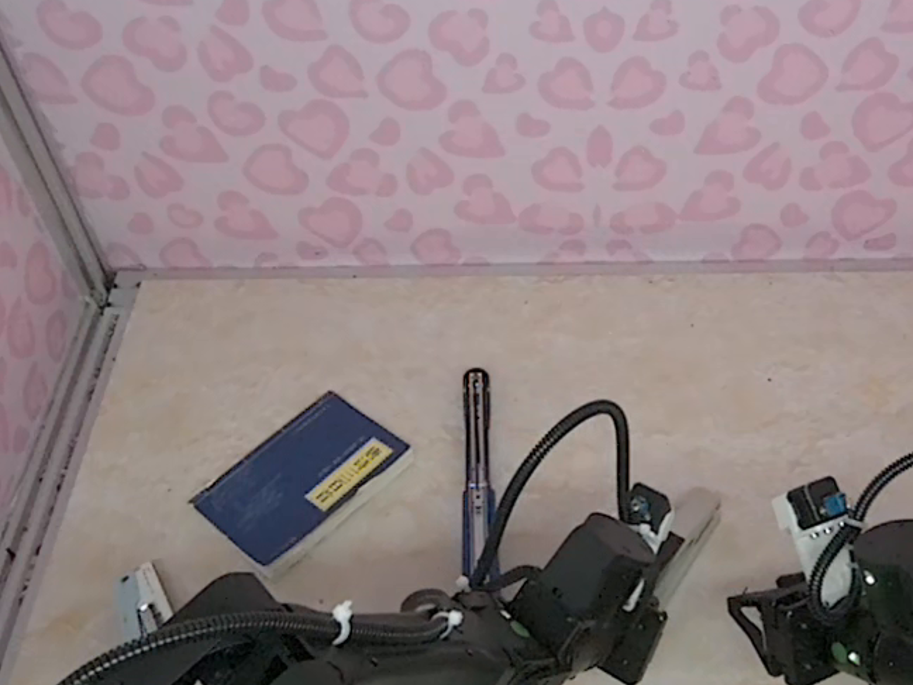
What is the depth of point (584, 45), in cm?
104.9
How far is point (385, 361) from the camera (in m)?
1.148
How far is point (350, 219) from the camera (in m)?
1.206
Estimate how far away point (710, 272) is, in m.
1.236
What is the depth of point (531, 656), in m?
0.674
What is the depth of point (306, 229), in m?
1.219
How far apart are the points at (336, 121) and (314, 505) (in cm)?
40.0
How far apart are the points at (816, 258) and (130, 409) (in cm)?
79.3
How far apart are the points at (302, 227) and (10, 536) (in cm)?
44.6
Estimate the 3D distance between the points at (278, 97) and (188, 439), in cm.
36.2
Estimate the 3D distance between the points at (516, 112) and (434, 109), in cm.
8.5
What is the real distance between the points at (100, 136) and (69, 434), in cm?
31.7
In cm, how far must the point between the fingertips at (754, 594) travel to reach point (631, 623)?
12.2
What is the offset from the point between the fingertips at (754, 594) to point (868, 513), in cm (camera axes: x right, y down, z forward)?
6.0, -8.4, -11.5
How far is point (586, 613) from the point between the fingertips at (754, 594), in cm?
21.3
